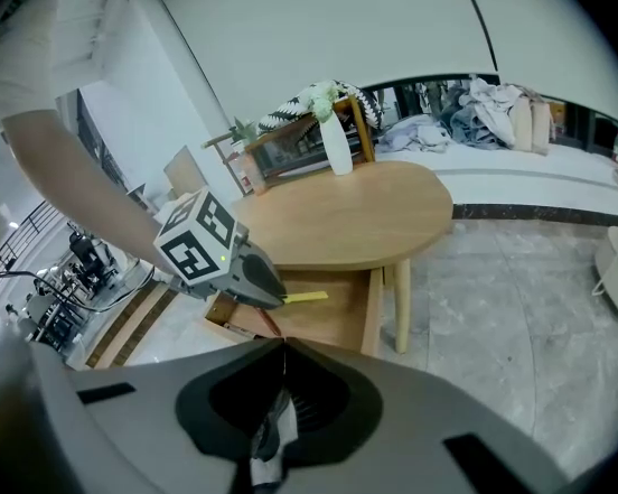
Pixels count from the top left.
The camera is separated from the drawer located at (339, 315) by 0.302 m.
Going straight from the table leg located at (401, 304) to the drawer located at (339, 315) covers 0.176 m.
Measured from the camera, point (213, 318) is 0.332 m away.
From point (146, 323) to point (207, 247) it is 1.574 m.
